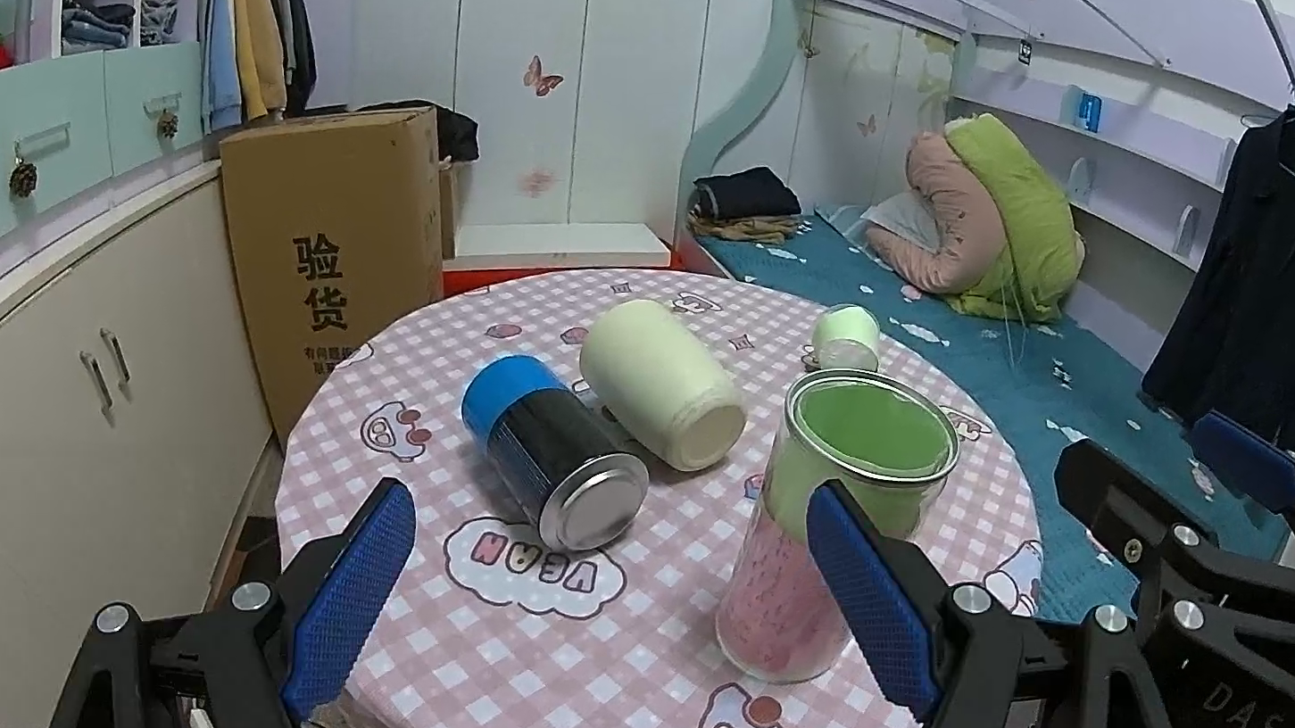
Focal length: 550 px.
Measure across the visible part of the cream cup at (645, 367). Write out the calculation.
Real size ~ 12.3 cm
Edge pixels: (598, 319), (729, 453)
Size in the image = sqrt((729 - 598)**2 + (453 - 319)**2) = 187 px
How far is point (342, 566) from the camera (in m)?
0.080
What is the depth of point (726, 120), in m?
1.742
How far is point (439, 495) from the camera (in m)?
0.311
